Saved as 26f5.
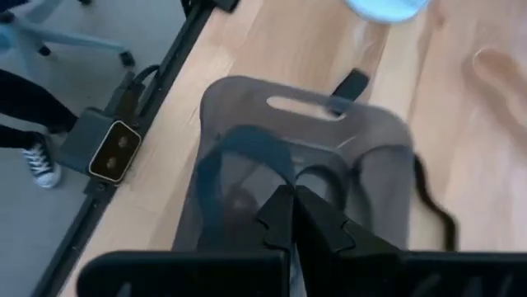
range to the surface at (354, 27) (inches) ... 11
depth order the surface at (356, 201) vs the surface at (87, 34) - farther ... surface at (87, 34)
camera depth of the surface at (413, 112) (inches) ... 11
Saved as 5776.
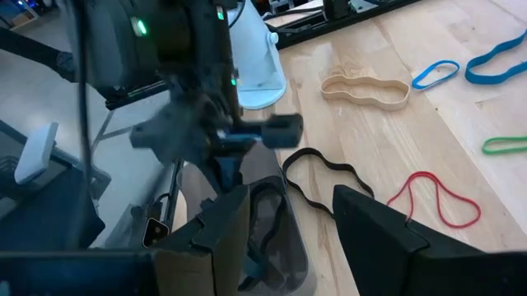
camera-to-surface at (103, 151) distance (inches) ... 82
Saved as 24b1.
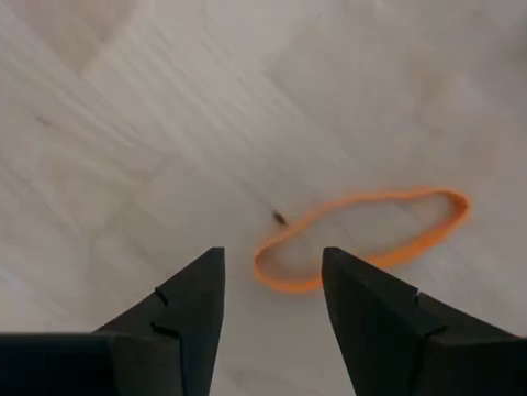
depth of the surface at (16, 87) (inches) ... 5
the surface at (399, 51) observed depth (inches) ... 5
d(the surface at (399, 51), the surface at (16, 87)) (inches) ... 6
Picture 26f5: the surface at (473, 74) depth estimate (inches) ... 11
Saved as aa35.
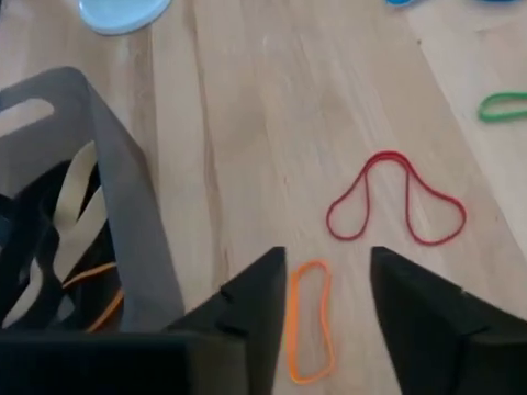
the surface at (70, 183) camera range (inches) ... 10
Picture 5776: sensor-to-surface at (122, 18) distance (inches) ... 6
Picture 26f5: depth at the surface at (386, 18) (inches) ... 11
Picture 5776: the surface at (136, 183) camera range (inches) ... 67
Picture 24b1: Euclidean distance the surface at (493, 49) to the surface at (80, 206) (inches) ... 6
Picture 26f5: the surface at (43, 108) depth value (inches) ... 32
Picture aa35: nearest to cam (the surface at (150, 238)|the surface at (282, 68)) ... surface at (150, 238)
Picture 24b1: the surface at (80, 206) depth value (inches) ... 5
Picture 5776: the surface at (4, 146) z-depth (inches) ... 38
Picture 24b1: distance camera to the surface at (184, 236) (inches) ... 5
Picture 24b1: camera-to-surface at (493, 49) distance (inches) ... 5
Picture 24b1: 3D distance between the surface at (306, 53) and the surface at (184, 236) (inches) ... 3
